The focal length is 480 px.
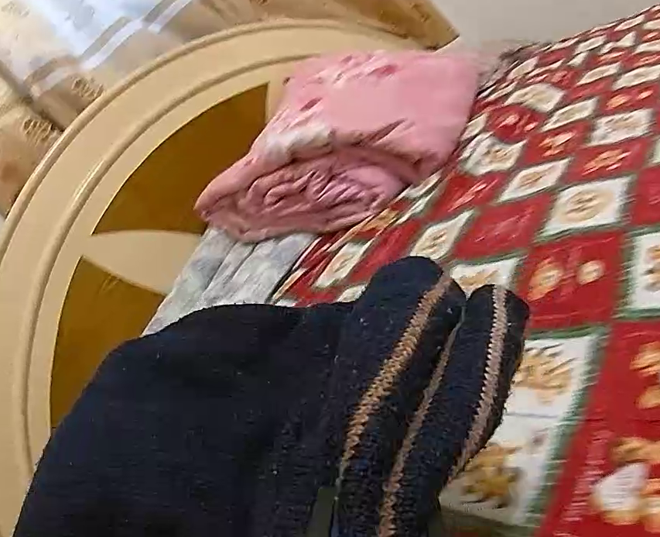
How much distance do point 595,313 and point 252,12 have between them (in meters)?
1.297

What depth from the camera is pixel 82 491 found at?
14.9 centimetres

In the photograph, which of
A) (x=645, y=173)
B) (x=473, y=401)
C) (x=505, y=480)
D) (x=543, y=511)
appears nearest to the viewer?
(x=473, y=401)

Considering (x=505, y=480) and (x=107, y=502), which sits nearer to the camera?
(x=107, y=502)

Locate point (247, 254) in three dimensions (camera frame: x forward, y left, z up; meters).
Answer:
(0.974, 0.170, 0.032)

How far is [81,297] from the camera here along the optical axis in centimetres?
88.3

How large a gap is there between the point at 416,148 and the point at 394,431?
684 millimetres

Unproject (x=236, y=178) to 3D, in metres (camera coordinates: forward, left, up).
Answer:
(0.912, 0.182, 0.180)

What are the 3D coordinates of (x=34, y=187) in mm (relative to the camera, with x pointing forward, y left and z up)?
(854, 614, 202)

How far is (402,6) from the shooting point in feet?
4.858

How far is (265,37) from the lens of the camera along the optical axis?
1.203 metres

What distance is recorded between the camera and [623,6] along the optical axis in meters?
1.308

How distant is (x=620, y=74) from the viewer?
2.033 feet

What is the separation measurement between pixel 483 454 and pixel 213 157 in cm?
96.6

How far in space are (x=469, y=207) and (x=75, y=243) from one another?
2.509 ft

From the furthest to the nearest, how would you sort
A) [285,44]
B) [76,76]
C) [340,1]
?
[340,1] → [285,44] → [76,76]

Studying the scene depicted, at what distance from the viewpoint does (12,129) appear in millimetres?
854

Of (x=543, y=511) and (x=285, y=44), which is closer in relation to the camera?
(x=543, y=511)

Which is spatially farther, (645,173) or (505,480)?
(645,173)

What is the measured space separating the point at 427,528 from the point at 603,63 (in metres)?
0.904

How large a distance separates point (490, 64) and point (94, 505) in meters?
1.264

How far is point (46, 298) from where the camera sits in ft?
2.768

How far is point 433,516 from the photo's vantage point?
9.8 cm
